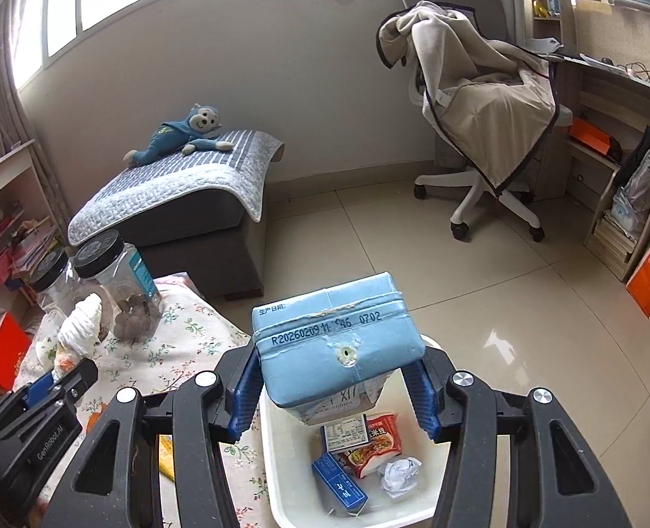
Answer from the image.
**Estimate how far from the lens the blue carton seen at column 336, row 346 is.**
around 8.8 centimeters

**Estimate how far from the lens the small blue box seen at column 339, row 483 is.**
around 35.1 centimeters

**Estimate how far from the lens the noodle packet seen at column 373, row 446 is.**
around 39.9 centimeters

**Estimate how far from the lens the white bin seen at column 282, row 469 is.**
around 24.6 centimeters

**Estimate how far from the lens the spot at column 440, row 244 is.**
around 88.9 centimeters

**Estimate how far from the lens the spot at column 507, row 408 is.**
around 6.3 centimeters

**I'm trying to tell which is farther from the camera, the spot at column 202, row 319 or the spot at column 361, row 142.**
the spot at column 361, row 142

